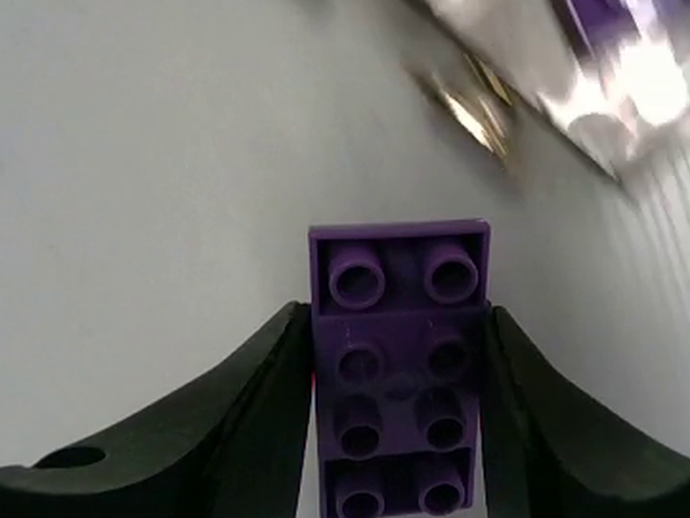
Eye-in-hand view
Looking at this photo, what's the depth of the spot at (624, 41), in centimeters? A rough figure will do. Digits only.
20
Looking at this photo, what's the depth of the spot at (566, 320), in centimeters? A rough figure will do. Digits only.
22
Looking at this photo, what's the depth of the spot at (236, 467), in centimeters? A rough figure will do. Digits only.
9
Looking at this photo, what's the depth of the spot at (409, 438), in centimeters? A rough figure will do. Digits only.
14
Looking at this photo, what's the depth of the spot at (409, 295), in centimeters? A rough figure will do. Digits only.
14
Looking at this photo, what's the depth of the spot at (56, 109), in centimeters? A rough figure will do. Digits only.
26
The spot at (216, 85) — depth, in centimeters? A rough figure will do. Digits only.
24
